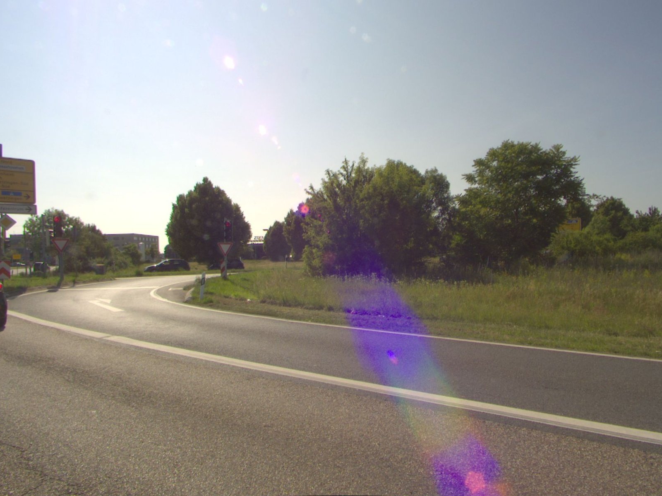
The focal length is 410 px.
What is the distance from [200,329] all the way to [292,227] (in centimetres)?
4399

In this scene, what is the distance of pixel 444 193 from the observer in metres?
29.4

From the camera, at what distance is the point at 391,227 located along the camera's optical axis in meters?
23.1

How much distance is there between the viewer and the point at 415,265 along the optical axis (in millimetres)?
24006

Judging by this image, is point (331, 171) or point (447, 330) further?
point (331, 171)

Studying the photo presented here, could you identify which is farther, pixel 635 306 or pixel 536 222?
pixel 536 222

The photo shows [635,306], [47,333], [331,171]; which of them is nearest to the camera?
[47,333]

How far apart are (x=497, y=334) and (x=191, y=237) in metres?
42.9

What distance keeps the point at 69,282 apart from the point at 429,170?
24.5 metres

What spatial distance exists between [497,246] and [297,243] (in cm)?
3008

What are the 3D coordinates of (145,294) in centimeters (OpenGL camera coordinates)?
(-741, -179, -1641)

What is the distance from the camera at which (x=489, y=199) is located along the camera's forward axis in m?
29.9

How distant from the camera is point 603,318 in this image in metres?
9.23

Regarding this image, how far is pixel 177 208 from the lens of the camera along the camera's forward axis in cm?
4808

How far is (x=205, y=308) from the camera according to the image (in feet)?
40.7

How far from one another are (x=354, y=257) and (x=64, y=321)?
1559 cm

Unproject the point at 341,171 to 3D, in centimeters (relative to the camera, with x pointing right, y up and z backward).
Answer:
(68, 447, -2489)

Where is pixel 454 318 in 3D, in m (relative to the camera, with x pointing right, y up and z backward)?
(3.09, -1.69, -10.04)

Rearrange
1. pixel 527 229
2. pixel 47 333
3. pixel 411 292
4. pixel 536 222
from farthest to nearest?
pixel 527 229, pixel 536 222, pixel 411 292, pixel 47 333

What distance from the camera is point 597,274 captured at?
859 inches

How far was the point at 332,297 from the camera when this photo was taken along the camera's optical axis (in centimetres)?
1449

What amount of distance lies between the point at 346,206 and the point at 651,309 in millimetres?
16694

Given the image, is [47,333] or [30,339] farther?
[47,333]
